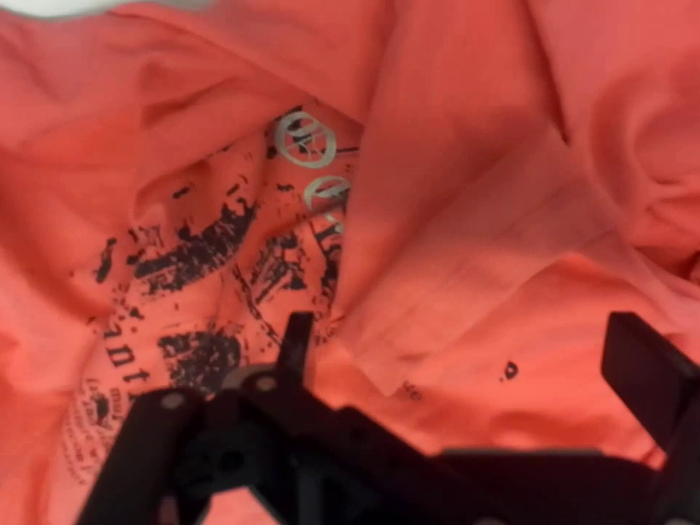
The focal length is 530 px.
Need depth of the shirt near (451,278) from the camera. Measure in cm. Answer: The camera is separated from the shirt near (451,278) by 19.8 cm.
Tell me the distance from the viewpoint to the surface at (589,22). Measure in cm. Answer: From the viewpoint of this photo, the surface at (589,22) is 18.5 cm away.
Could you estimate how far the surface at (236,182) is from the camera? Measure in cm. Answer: The z-distance from the camera to the surface at (236,182) is 20.5 cm.
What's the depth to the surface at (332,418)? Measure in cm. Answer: The depth of the surface at (332,418) is 9.6 cm.
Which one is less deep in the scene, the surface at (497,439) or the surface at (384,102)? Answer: When the surface at (497,439) and the surface at (384,102) are compared by distance to the camera, the closer is the surface at (384,102).
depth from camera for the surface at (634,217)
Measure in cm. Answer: The surface at (634,217) appears at a camera distance of 20.9 cm.
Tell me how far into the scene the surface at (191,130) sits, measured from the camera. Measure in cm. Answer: The surface at (191,130) has a depth from the camera of 19.5 cm.
